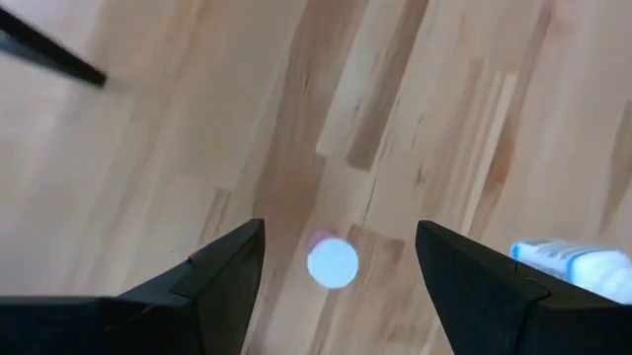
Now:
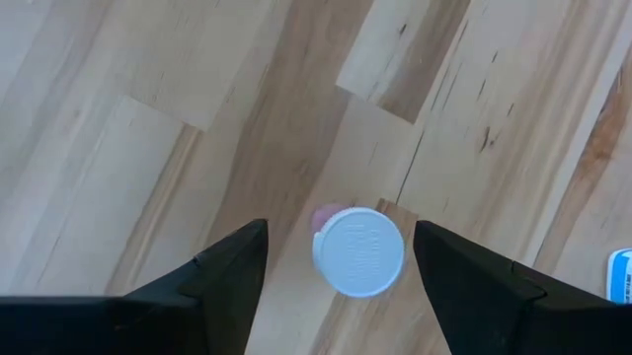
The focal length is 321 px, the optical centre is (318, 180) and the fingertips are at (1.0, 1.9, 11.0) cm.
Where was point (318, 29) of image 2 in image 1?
[300, 116]
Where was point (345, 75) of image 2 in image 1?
[320, 145]
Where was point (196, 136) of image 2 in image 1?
[226, 196]
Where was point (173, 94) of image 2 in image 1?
[208, 170]
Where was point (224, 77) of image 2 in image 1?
[241, 155]
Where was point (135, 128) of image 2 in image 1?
[185, 196]
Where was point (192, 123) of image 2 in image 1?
[223, 188]
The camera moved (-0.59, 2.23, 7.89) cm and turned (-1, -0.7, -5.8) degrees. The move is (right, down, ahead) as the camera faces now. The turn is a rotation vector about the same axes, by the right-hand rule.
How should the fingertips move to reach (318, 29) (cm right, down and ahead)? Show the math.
In image 1: (300, 116)
Lens distortion: small
Corrected for the turn = (300, 116) rotated by (1, 0.7, 5.8) degrees = (311, 109)
Disparity in y = 109 - 29 = 80 px
Pixels from centre = 109 - 180 = -71 px
Depth = (focal length * move down - pixels from centre * move ahead) / disparity = (321 * 2.23 - (-71) * 7.89) / 80 = (715.83 - (-560.19)) / 80 = 1276.02 / 80 = 16.0 cm
Right of the camera = (x - centre x) * depth / focal length = (318 - 318) * 16.0 / 321 = 0.0 cm
Down from the camera = (y - centre y) * depth / focal length = (29 - 180) * 16.0 / 321 = -7.5 cm
Offset = (right, down, depth) - fingertips = (0.0, -7.5, 16.0) - (1.0, 1.9, 11.0) = (-1.0, -9.4, 5.0) cm
If I closed now, would that point be between the fingertips? no
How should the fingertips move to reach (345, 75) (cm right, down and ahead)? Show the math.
In image 1: (320, 145)
Lens distortion: small
Corrected for the turn = (320, 145) rotated by (1, 0.7, 5.8) degrees = (328, 140)
Disparity in y = 140 - 75 = 65 px
Pixels from centre = 140 - 180 = -40 px
Depth = (focal length * move down - pixels from centre * move ahead) / disparity = (321 * 2.23 - (-40) * 7.89) / 65 = (715.83 - (-315.6)) / 65 = 1031.43 / 65 = 15.9 cm
Right of the camera = (x - centre x) * depth / focal length = (345 - 318) * 15.9 / 321 = 1.3 cm
Down from the camera = (y - centre y) * depth / focal length = (75 - 180) * 15.9 / 321 = -5.2 cm
Offset = (right, down, depth) - fingertips = (1.3, -5.2, 15.9) - (1.0, 1.9, 11.0) = (0.3, -7.1, 4.9) cm
If I closed now, would that point be between the fingertips? no
